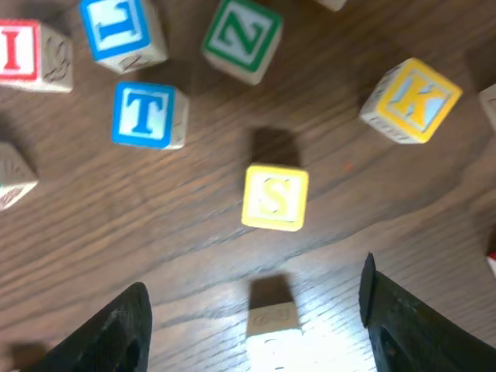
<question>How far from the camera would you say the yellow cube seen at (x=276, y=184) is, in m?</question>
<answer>0.165 metres</answer>
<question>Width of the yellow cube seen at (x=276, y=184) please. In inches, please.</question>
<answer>1.2 inches</answer>
